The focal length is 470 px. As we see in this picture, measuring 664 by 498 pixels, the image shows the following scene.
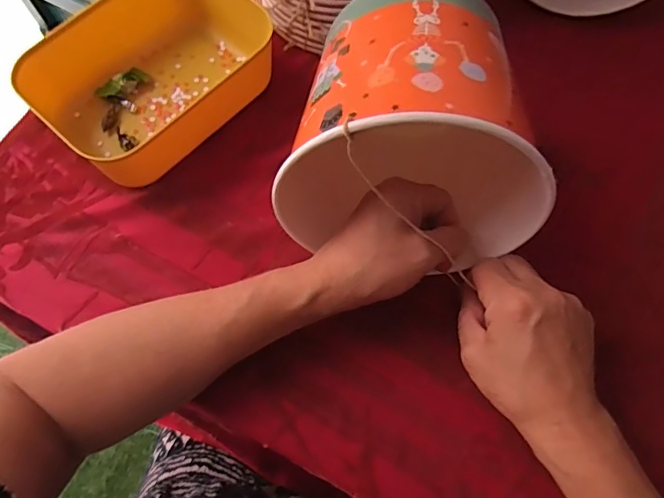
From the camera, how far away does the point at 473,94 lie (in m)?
0.251

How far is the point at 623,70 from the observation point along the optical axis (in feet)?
1.505

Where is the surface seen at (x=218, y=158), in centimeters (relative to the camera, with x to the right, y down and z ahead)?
(-10.0, -7.6, 41.3)

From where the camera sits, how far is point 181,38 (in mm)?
471

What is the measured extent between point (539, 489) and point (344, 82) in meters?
0.286

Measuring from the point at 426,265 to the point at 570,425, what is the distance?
0.407ft

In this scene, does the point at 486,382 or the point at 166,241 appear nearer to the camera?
the point at 486,382

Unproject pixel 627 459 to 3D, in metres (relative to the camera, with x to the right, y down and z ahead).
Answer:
(0.168, 0.121, 0.257)

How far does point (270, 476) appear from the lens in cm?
48.1

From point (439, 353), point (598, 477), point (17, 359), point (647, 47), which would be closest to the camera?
point (598, 477)

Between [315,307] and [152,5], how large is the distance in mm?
331

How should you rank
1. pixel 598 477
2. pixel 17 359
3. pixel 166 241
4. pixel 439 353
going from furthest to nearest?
pixel 166 241, pixel 439 353, pixel 17 359, pixel 598 477

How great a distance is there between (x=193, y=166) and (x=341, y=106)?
0.642 feet

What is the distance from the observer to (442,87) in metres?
0.246

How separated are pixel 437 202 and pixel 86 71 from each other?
33.2 centimetres

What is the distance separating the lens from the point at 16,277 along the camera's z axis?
0.375 meters

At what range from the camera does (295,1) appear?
1.362 feet

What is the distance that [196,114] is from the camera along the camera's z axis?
37.8 centimetres

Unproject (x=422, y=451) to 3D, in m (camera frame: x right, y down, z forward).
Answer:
(0.062, 0.141, 0.313)

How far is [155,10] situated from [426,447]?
440 millimetres

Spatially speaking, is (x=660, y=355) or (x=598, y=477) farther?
(x=660, y=355)

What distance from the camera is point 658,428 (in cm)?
32.9

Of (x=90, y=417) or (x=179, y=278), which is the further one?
(x=179, y=278)
